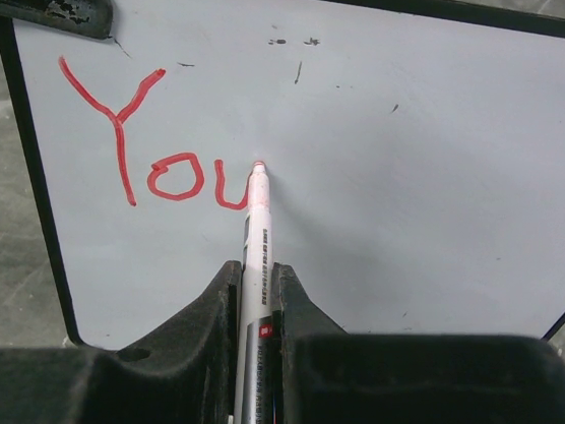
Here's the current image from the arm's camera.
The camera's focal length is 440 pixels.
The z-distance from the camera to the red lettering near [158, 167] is 18 cm.
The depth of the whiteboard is 19 cm.
